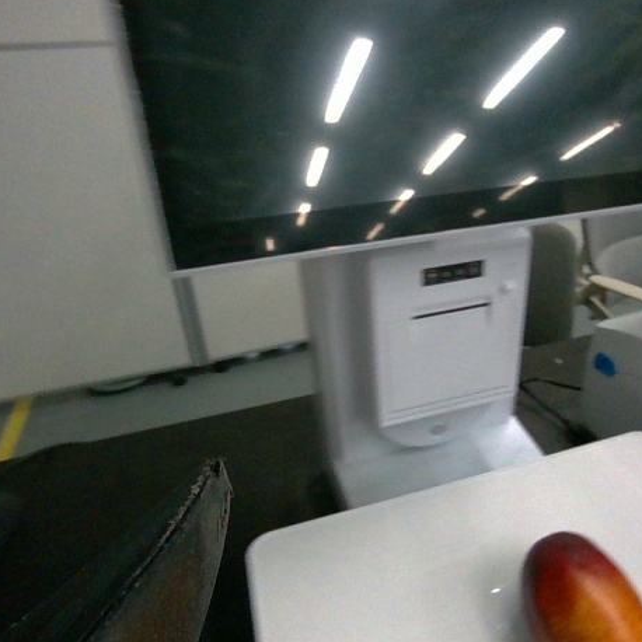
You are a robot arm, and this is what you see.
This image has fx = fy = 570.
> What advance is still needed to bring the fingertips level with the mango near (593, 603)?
About 11.3 cm, forward only.
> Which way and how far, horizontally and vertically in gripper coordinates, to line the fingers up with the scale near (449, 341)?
Go 3.1 cm right and 15.7 cm down.
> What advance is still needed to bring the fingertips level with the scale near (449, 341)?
About 31.0 cm, forward only.
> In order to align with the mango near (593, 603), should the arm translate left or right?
For the mango near (593, 603), it's right.
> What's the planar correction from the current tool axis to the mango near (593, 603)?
It's 9.5 cm right and 20.5 cm down.
